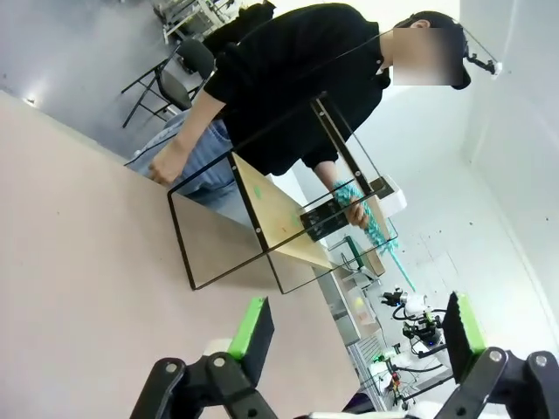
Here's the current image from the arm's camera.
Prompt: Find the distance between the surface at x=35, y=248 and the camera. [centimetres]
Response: About 32.0 cm.

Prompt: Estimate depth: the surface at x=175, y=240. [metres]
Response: Approximately 0.734 m.

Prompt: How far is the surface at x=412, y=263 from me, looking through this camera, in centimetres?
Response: Its depth is about 274.7 cm.

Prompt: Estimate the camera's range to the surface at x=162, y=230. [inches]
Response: Roughly 27.3 in.

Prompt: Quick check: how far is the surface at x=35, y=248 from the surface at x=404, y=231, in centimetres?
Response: 297.8 cm or so.

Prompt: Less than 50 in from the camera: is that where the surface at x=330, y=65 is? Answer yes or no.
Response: Yes

